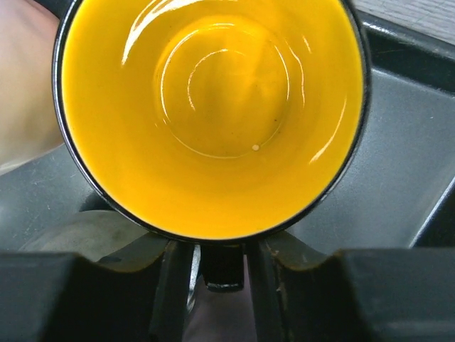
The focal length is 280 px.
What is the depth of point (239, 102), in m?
0.124
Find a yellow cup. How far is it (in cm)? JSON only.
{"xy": [210, 115], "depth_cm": 12.6}
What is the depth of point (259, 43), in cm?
11.6
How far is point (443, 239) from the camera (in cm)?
16.8
